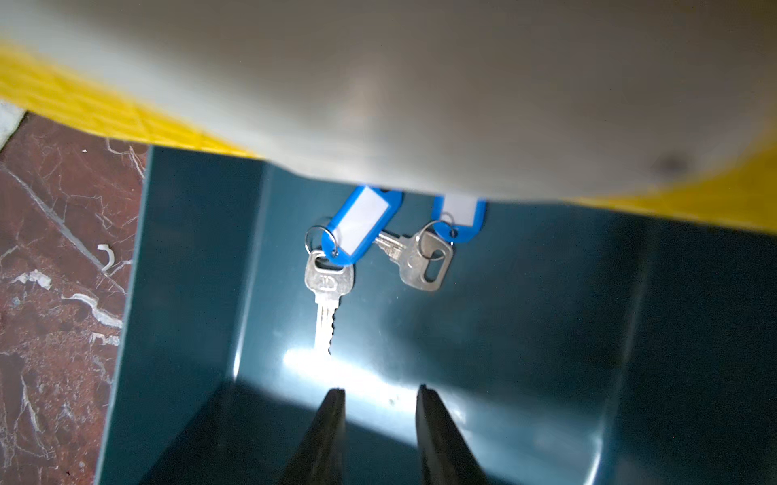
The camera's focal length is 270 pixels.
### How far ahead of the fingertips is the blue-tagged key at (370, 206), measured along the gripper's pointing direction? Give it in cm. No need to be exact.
7cm

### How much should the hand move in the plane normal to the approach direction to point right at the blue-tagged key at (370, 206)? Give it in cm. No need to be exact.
left by 1cm, up by 4cm

